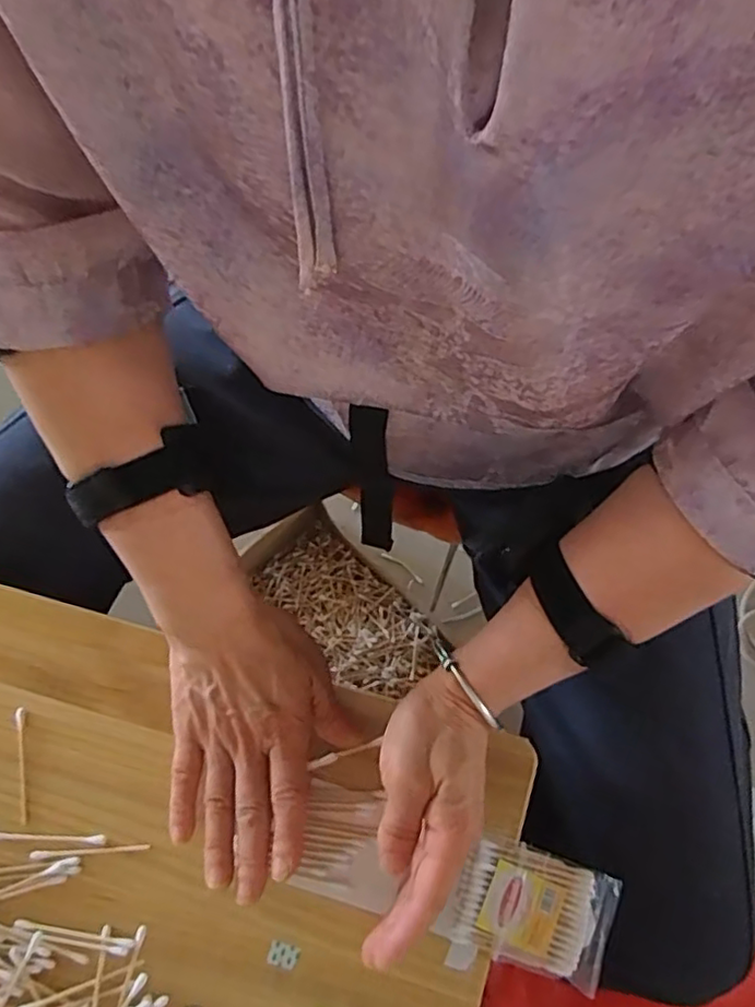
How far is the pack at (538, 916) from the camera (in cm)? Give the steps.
Edges: (441, 914), (604, 952)
Actual size ~ 9.9 cm
Apparent size = sqrt((604 - 441)**2 + (952 - 914)**2) = 167 px
Focal length ~ 680 px
Distance = focal length * actual size / apparent size = 680 * 9.9 / 167 = 40.3 cm
